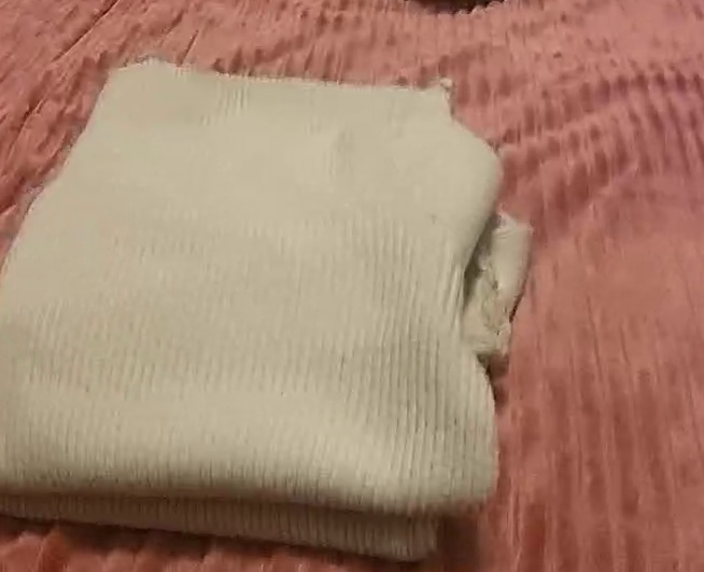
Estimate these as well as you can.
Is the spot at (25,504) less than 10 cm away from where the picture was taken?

no

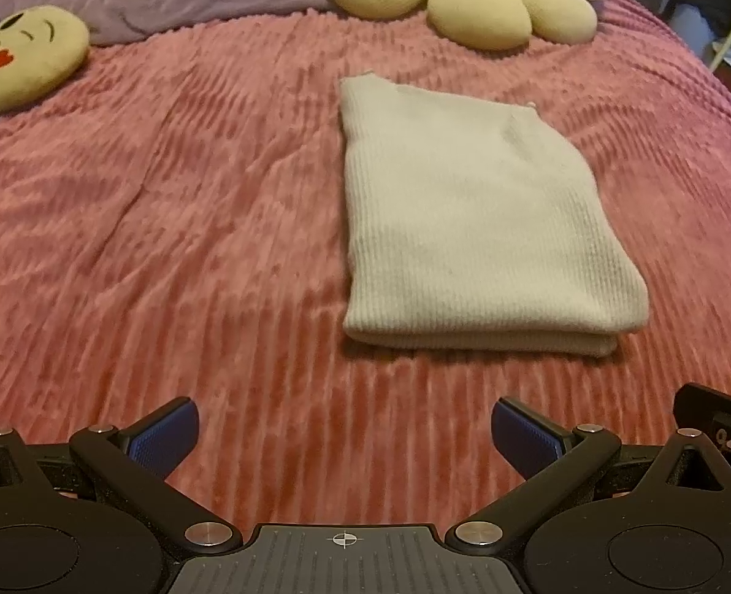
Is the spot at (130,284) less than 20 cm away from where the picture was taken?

no

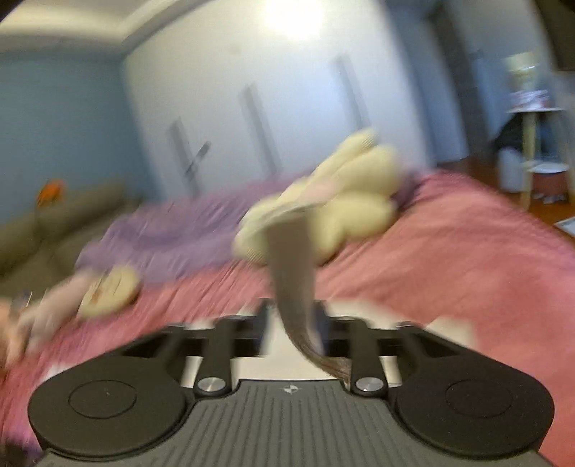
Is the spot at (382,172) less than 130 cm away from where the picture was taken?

yes

